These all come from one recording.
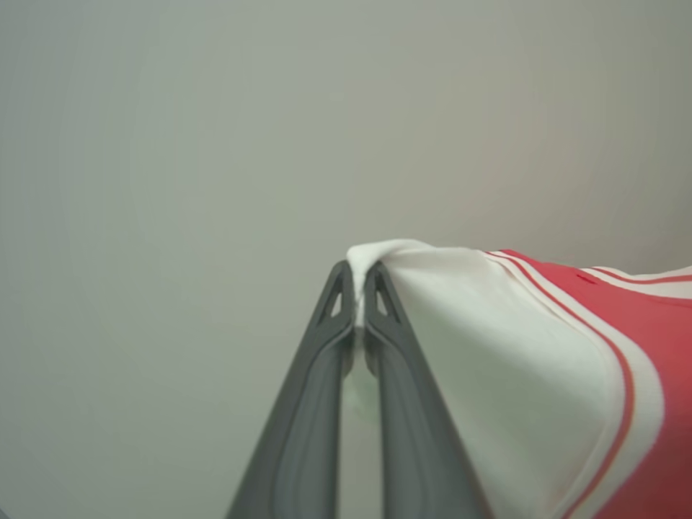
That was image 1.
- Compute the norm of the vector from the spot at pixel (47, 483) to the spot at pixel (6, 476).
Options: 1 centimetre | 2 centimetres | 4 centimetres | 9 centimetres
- 4 centimetres
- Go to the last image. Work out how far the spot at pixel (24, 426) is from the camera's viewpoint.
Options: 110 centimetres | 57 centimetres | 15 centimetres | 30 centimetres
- 30 centimetres
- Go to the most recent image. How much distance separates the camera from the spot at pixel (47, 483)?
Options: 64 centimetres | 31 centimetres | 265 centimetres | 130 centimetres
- 31 centimetres
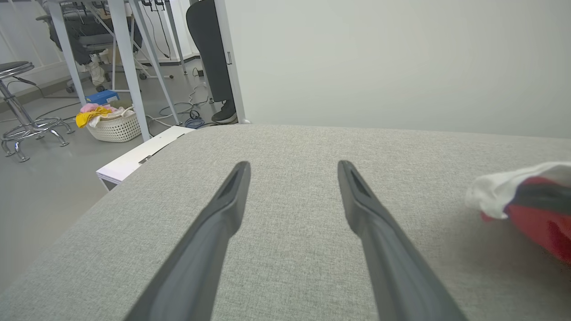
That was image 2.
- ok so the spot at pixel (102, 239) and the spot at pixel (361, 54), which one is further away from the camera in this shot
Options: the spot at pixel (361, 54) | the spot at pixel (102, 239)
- the spot at pixel (361, 54)
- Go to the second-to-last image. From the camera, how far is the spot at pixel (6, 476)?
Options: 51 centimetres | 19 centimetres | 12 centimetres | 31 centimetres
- 31 centimetres
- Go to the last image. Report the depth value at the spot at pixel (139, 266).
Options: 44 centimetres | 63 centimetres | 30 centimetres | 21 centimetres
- 21 centimetres
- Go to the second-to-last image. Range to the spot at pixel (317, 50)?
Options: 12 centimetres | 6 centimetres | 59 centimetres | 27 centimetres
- 27 centimetres
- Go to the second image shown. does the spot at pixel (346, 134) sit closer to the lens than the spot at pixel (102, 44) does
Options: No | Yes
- Yes
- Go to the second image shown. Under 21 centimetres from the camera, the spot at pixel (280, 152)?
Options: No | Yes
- No
